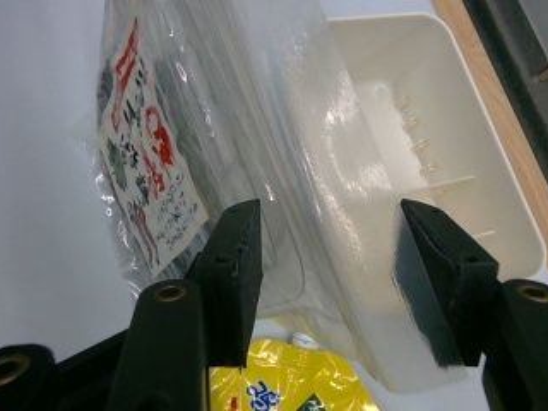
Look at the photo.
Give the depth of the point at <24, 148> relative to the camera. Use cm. Approximately 30.8 centimetres
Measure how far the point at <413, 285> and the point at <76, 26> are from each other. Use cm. Approximately 38.3 centimetres
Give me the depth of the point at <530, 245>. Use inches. Approximately 10.5 inches
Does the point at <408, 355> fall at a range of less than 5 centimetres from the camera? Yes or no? No
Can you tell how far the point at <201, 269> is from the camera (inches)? Approximately 2.9 inches
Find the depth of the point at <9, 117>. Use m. Approximately 0.313 metres
